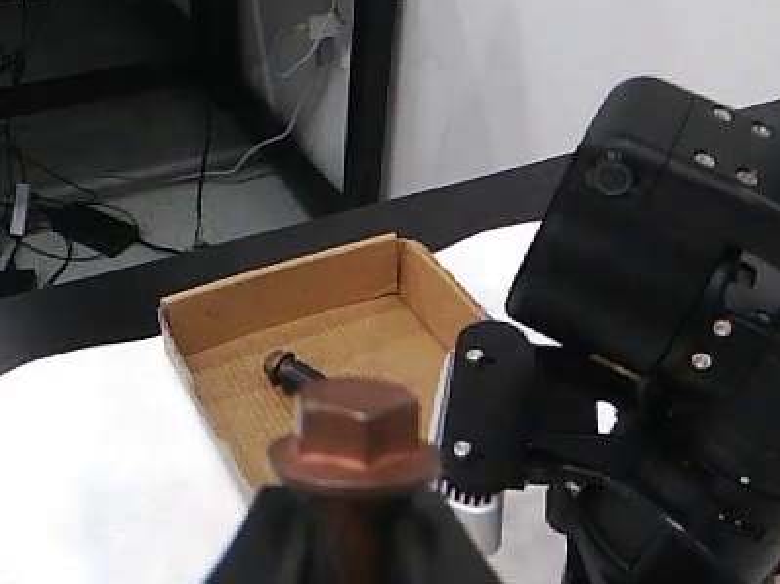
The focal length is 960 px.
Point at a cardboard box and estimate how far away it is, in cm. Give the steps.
Pixel: (217, 313)
Endpoints: (195, 402), (477, 304)
Apparent size = √((477 - 195)² + (402 - 304)²) = 299 px
Real size ≈ 16.4 cm
Depth = focal length · real size / apparent size = 960 · 16.4 / 299 = 52.7 cm
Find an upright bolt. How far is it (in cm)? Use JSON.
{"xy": [348, 440], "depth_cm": 10.3}
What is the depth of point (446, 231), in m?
0.65
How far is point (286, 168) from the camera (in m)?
1.94
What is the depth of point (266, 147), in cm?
199.3
